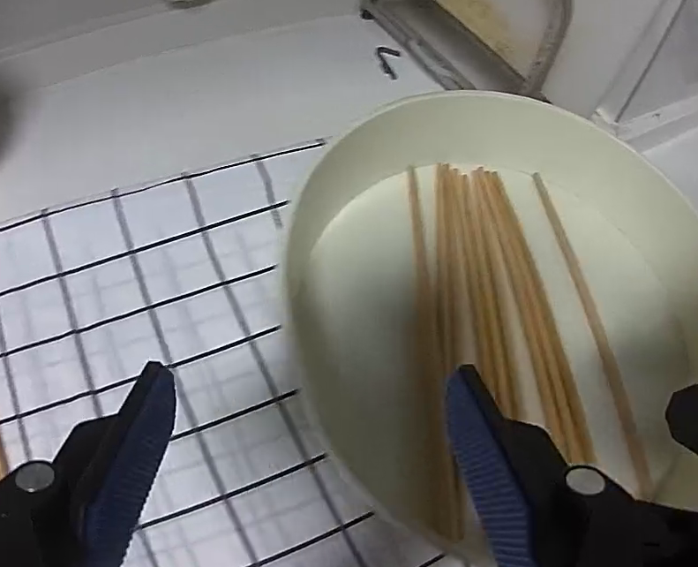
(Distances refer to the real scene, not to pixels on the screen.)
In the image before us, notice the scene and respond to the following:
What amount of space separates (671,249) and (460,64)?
24.2cm

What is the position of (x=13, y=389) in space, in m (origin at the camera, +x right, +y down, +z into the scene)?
(-0.186, 0.064, 0.258)

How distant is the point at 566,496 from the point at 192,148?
0.36 m

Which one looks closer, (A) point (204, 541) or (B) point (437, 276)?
(A) point (204, 541)

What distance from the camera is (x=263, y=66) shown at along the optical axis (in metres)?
0.43

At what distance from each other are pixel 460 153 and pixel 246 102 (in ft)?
0.57

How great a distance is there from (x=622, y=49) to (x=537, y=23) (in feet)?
0.22

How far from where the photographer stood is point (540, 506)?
76 mm

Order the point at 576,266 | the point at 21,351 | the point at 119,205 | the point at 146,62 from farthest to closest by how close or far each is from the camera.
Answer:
the point at 146,62 → the point at 576,266 → the point at 119,205 → the point at 21,351

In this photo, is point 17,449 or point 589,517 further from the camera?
point 17,449

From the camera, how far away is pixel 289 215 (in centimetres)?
24.9

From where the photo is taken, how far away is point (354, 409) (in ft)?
0.88

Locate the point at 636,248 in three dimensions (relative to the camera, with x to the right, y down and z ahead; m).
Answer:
(0.211, -0.021, 0.356)

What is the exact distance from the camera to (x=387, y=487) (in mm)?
249

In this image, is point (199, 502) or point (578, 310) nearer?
point (199, 502)

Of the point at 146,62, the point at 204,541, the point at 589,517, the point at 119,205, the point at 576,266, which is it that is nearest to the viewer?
the point at 589,517

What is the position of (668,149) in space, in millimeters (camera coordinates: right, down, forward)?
(329, -128, 471)

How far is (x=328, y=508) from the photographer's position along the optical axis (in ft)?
0.86

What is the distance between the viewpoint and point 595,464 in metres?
0.27

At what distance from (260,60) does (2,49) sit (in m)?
0.23

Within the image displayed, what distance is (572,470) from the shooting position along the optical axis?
3.18 inches

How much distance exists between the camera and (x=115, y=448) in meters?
0.08

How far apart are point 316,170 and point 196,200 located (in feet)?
0.31
